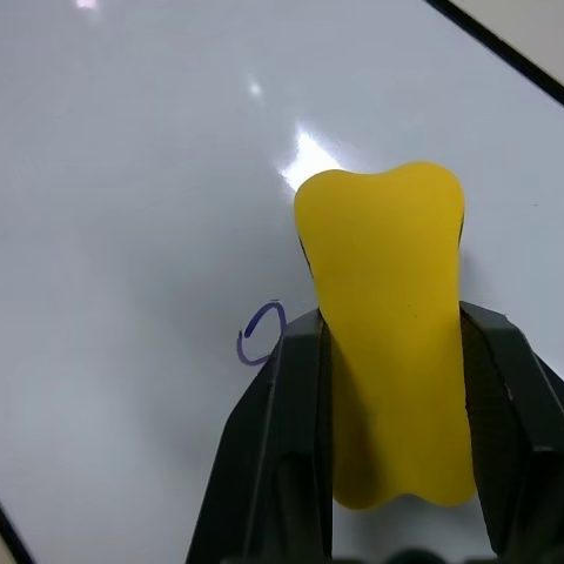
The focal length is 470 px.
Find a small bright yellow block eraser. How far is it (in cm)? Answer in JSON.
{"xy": [385, 388], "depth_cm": 8.9}
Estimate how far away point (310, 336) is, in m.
0.083
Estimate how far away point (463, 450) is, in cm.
8.8
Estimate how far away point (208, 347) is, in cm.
12.7
